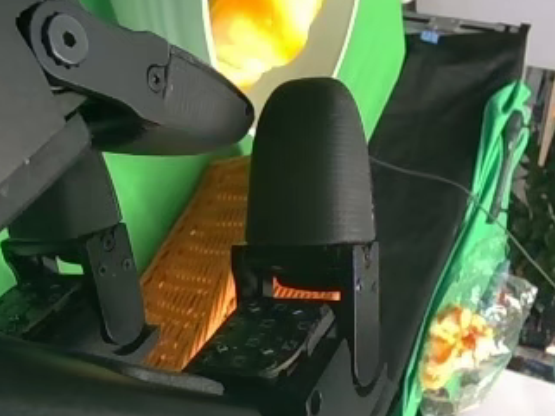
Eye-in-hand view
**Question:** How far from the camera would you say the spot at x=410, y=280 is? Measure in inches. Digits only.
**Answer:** 40.3

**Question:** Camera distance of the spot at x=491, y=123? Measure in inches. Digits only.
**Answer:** 44.5

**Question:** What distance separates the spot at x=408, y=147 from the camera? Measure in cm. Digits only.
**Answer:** 114.8

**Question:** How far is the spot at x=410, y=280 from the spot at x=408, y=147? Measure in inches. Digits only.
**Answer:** 9.7

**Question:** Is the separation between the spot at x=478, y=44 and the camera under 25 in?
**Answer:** no

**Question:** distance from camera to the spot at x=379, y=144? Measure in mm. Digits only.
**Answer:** 1164

